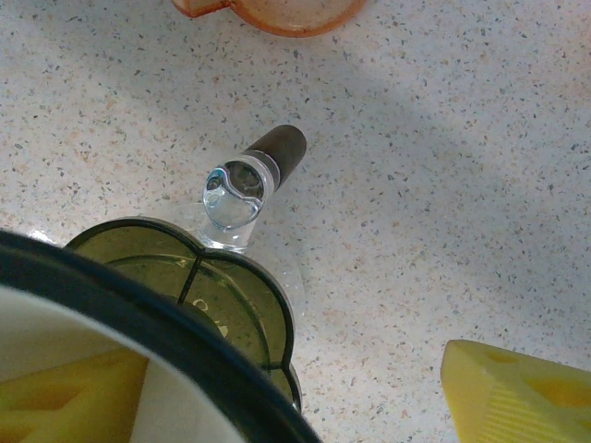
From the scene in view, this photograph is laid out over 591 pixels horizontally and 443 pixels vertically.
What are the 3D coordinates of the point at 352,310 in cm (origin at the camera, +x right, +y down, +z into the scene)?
(3.5, 5.4, 23.1)

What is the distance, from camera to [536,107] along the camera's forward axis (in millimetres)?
238

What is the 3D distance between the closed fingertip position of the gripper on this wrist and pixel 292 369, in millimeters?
27

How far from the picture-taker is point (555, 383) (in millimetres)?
70

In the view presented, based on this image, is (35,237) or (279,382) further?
(35,237)

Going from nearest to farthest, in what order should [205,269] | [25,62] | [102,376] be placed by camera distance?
[102,376]
[205,269]
[25,62]

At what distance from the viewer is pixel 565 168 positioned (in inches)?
9.46

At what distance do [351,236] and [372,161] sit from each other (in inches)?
1.94

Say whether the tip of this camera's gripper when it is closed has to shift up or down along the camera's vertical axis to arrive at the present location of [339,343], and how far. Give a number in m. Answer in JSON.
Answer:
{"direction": "down", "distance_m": 0.041}

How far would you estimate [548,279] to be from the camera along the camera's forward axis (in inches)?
9.49

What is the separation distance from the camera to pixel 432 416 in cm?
23.7

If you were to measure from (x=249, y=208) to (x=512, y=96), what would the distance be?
0.699ft

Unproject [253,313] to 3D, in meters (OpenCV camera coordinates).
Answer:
(-0.013, 0.027, 0.112)

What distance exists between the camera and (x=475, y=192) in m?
0.236

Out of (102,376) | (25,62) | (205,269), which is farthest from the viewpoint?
(25,62)

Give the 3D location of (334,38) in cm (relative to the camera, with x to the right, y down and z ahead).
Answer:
(2.4, -11.8, 22.6)

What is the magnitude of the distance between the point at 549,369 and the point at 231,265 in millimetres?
81

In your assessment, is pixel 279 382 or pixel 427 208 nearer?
pixel 279 382

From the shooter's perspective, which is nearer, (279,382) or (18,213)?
(279,382)

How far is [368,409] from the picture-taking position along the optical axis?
23.3 centimetres

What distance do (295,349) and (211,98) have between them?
16.5 centimetres

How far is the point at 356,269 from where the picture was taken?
0.230 meters

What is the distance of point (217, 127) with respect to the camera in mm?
221

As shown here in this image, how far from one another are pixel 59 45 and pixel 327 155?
0.568 ft

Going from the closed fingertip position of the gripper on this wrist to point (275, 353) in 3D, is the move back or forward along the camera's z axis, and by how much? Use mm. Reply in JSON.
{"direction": "forward", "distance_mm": 20}

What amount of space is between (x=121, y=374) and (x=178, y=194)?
15.9 cm

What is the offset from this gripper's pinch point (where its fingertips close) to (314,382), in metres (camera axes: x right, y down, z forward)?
(0.010, 0.066, 0.137)
